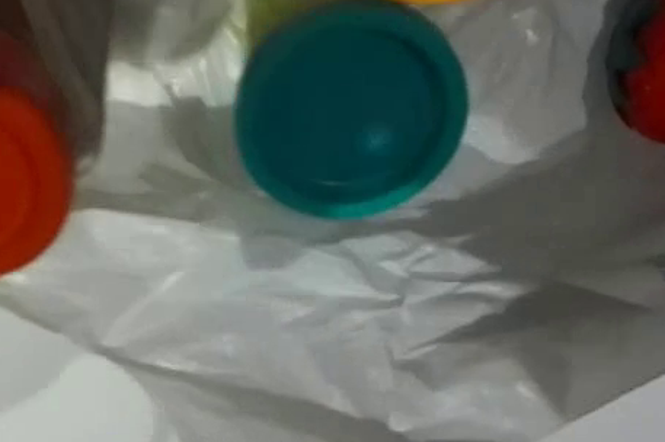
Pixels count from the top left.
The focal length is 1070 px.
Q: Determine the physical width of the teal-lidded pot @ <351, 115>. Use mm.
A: 48
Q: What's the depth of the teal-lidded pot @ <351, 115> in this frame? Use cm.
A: 22
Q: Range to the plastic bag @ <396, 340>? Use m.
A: 0.23
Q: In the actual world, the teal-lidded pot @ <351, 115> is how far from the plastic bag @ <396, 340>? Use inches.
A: 2
